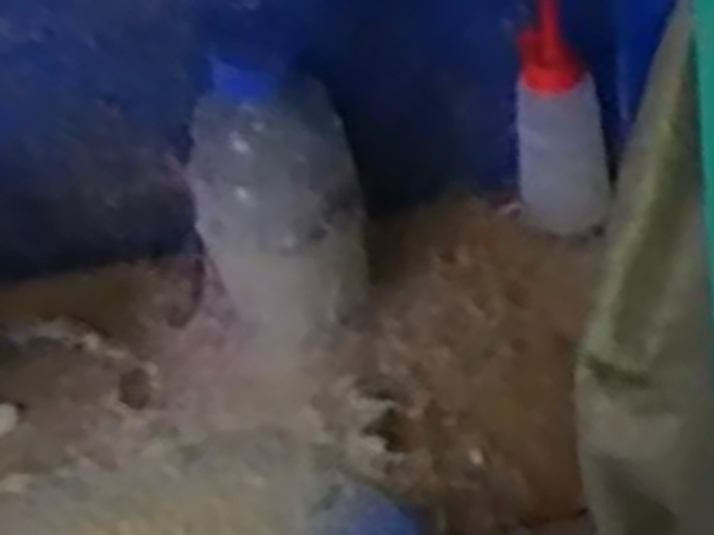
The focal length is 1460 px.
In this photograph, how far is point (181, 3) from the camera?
799mm

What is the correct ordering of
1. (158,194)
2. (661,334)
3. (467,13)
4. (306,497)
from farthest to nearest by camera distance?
(158,194) → (467,13) → (306,497) → (661,334)

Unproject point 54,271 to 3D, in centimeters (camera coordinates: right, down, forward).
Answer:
(-18.1, 0.3, 89.5)

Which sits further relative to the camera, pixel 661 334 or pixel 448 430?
pixel 448 430

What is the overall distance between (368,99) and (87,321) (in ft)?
0.68

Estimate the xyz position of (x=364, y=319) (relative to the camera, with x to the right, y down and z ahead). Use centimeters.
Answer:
(0.4, 2.9, 82.6)

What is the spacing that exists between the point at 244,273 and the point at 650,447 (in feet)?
0.85

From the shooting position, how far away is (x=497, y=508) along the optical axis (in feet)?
2.36

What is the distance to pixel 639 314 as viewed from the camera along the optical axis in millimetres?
657

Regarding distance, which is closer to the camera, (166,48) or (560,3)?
(560,3)

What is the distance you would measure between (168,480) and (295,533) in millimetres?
83

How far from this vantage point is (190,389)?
81.8 cm

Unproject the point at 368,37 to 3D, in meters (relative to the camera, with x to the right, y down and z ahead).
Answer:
(0.007, -0.130, 0.824)

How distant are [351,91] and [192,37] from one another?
99 mm

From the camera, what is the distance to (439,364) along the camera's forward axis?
801mm

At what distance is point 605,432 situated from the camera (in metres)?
0.64

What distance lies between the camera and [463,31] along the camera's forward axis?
825mm

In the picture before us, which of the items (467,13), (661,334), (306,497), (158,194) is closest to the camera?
(661,334)

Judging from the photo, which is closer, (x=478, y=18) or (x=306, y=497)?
(x=306, y=497)

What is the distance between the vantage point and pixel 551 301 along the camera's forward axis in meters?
0.81

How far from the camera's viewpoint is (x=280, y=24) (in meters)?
0.81

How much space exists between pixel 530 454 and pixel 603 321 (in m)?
0.11

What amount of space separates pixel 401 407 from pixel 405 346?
0.05 metres
